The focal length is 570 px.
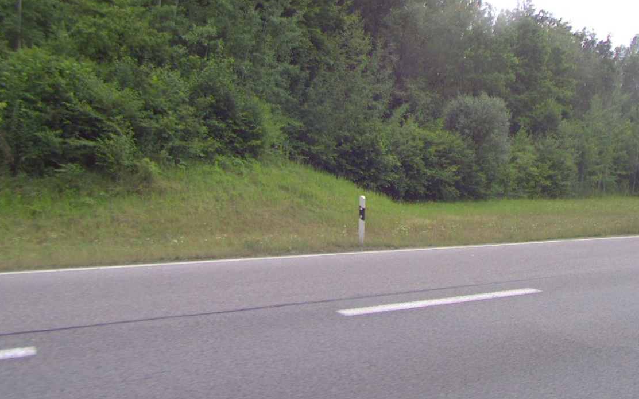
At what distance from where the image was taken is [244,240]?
37.7 feet

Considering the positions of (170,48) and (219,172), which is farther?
(170,48)

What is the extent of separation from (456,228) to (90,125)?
9.97 meters

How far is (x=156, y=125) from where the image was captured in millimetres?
15997

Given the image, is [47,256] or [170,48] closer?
[47,256]

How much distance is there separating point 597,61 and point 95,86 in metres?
55.8

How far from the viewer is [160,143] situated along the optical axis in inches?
636

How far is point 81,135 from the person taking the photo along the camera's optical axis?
14.8m

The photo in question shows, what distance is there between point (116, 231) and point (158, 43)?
8235 millimetres

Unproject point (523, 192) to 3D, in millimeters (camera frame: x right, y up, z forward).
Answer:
(12506, 453, 34001)

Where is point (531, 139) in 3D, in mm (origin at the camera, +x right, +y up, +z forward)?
(16424, 4487, 42787)

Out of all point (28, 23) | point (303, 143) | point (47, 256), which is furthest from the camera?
point (303, 143)

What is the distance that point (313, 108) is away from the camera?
26.4 meters

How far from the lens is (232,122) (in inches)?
729

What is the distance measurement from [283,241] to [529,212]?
1546cm

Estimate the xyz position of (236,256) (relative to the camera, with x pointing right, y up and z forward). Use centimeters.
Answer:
(-136, -91, 957)

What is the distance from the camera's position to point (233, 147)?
1929 cm

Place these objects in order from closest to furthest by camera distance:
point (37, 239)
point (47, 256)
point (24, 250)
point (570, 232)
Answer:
point (47, 256) < point (24, 250) < point (37, 239) < point (570, 232)

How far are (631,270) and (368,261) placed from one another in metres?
4.06

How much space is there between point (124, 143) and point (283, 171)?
526cm

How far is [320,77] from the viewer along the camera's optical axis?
29.1 metres

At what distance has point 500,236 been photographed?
1298 cm

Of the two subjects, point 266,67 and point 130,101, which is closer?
point 130,101
